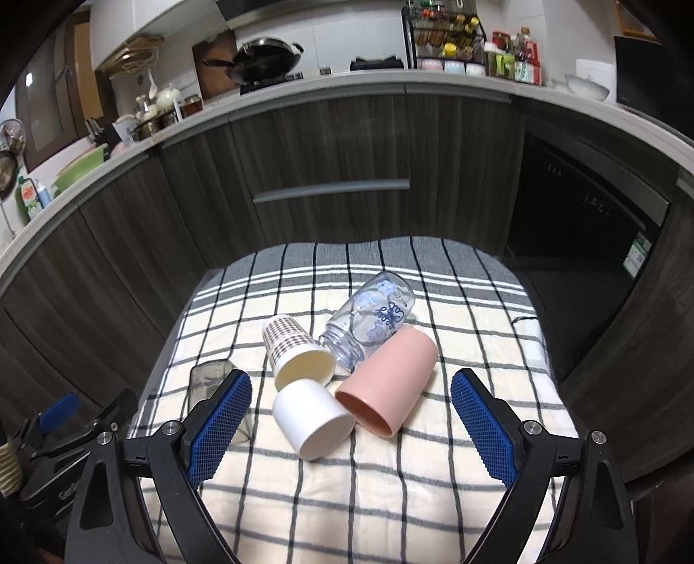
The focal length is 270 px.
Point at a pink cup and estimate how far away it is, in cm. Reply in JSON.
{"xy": [386, 382], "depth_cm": 23.5}
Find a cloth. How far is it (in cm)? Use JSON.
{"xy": [390, 499], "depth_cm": 20.7}
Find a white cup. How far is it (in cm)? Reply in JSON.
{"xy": [314, 418], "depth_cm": 21.7}
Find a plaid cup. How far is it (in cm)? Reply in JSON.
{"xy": [295, 351], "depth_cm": 27.0}
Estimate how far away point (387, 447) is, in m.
0.25
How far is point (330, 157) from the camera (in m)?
0.81
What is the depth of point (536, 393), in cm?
25.6
